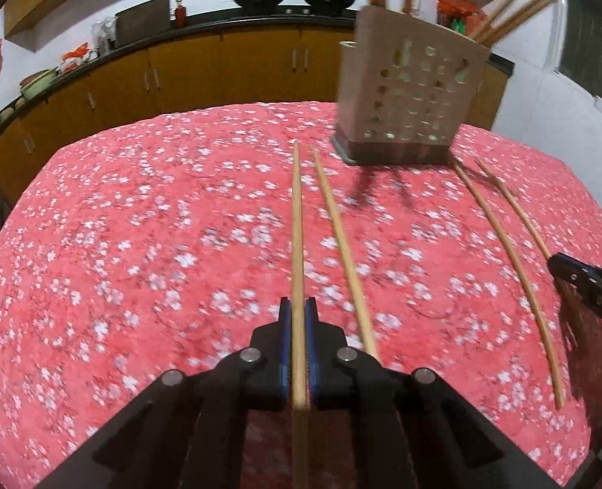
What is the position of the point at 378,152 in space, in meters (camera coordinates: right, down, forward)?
(0.072, -0.085, 0.216)

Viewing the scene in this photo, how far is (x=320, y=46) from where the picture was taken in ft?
3.18

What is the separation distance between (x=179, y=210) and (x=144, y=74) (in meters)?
1.29

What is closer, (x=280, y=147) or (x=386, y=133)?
(x=386, y=133)

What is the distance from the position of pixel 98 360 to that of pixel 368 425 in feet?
0.47

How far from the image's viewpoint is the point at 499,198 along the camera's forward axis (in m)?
0.21

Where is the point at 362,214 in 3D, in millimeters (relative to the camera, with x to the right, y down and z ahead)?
(44, -21, 178)

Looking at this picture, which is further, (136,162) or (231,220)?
(136,162)

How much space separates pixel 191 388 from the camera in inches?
2.49

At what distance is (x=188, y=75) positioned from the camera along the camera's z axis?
963 millimetres

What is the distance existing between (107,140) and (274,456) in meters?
0.40

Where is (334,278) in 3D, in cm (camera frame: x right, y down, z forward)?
(1.9, 1.9, 14.5)

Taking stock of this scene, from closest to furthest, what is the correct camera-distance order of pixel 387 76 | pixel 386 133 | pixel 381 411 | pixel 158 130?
pixel 381 411 → pixel 387 76 → pixel 386 133 → pixel 158 130

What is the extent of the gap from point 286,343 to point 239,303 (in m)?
0.05

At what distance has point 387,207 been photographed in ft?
0.61

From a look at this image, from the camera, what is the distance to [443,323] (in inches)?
4.97

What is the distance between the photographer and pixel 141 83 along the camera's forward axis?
90.8 cm

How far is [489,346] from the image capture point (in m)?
0.12

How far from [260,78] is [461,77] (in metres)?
1.19

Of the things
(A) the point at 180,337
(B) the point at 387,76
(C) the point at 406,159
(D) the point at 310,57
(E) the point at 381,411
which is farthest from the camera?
(D) the point at 310,57

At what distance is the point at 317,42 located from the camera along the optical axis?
3.118ft

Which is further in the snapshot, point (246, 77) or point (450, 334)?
point (246, 77)

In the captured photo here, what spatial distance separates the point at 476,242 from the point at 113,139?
17.23 inches
